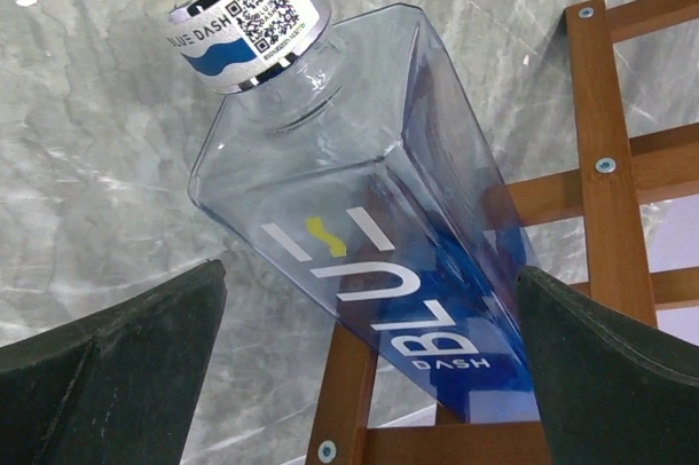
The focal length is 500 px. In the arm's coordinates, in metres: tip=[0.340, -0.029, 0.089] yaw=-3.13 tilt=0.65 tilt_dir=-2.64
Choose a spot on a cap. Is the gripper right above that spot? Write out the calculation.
Cap: pixel (249, 22)
Spot straight below the gripper: (365, 276)
Offset right in the picture: about -0.025 m
Offset up in the picture: about 0.076 m
Picture right, in the arm's axes = (cos(yaw), sin(yaw)) = (cos(-3.13), sin(-3.13)) = (-1.000, -0.012)
Picture up, in the arm's axes = (-sin(yaw), cos(yaw)) = (0.012, -1.000)
Move = offset right * picture right + offset up * picture up = -0.025 * (-1.000, -0.012) + 0.076 * (0.012, -1.000) = (0.026, -0.076) m
Goal = tip + move = (0.340, -0.029) + (0.026, -0.076) = (0.366, -0.105) m
Distance to move = sqrt(0.026^2 + (-0.076)^2) = 0.080 m
Lined up (within 0.02 m)? 0.080 >= 0.02, so no
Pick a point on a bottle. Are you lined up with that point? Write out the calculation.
Bottle: pixel (346, 175)
Spot straight below the gripper: (365, 276)
Offset right in the picture: about -0.014 m
Offset up in the picture: about 0.046 m
Picture right, in the arm's axes = (cos(yaw), sin(yaw)) = (cos(-3.13), sin(-3.13)) = (-1.000, -0.012)
Picture up, in the arm's axes = (-sin(yaw), cos(yaw)) = (0.012, -1.000)
Move = offset right * picture right + offset up * picture up = -0.014 * (-1.000, -0.012) + 0.046 * (0.012, -1.000) = (0.015, -0.046) m
Goal = tip + move = (0.340, -0.029) + (0.015, -0.046) = (0.355, -0.075) m
Distance to move = sqrt(0.015^2 + (-0.046)^2) = 0.048 m
Lined up (within 0.02 m)? 0.048 >= 0.02, so no
